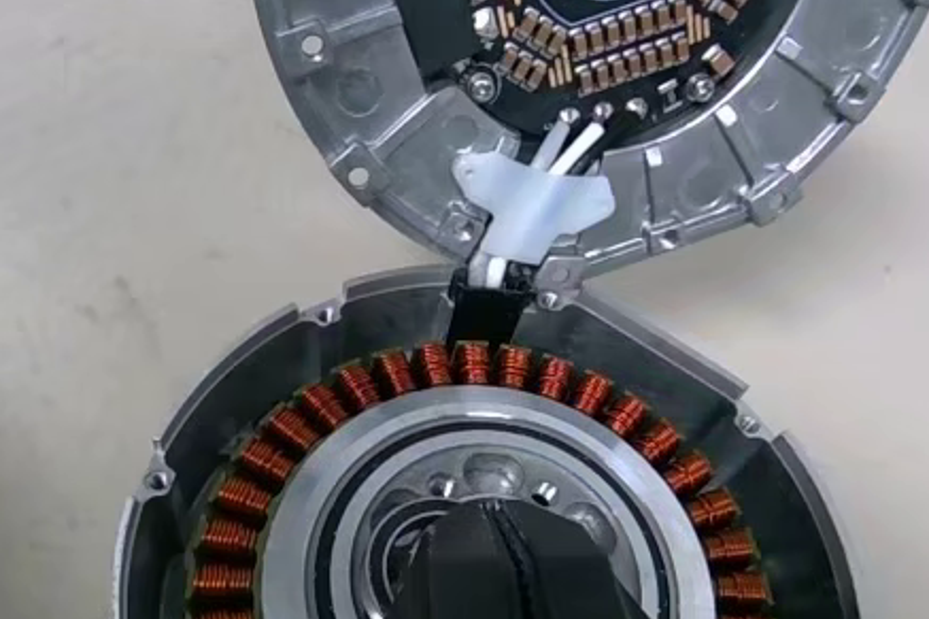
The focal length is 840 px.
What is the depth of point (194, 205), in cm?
16.4
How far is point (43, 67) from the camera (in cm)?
17.7
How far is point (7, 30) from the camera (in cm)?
18.2
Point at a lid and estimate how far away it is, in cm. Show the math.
Location: (728, 49)
Opposite edges: (294, 105), (874, 105)
Size in pixels = 874 - 294 = 580 px
True size ~ 8.2 cm
Depth = focal length * true size / size in pixels = 840 * 8.2 / 580 = 11.9 cm
